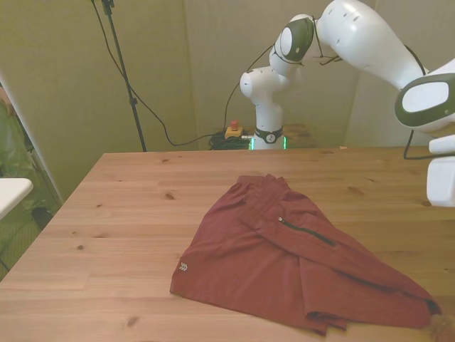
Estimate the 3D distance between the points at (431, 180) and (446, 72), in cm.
18.0
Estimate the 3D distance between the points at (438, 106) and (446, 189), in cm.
14.1
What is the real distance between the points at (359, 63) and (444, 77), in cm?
20.8
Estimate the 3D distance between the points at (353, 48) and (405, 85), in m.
0.159
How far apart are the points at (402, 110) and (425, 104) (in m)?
0.037
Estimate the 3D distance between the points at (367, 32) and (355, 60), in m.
0.057
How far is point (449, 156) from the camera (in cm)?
38.6
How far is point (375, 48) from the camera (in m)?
0.580
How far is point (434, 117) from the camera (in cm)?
44.5
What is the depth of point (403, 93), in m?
0.482
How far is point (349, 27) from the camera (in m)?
0.588
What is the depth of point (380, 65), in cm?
60.2
